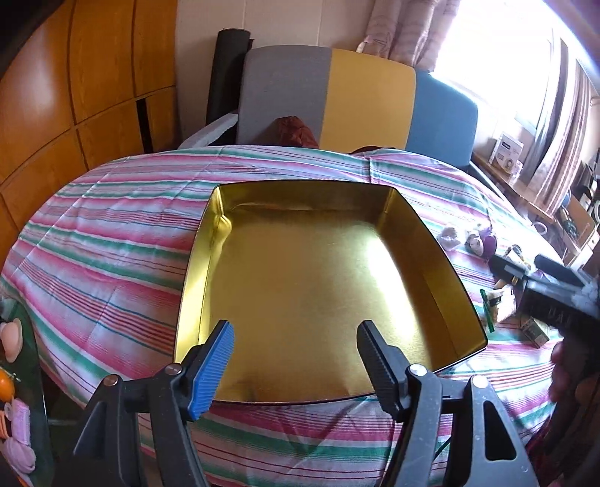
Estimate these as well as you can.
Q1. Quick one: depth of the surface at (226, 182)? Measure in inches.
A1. Depth: 15.8 inches.

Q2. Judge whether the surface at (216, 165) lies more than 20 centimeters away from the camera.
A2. yes

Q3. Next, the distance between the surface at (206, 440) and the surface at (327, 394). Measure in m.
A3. Somewhere around 0.115 meters.

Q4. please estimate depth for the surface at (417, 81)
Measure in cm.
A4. Roughly 66.6 centimeters.

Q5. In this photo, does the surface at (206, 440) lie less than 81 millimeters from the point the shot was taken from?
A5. no

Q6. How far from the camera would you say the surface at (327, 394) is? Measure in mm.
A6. Depth: 179 millimeters.

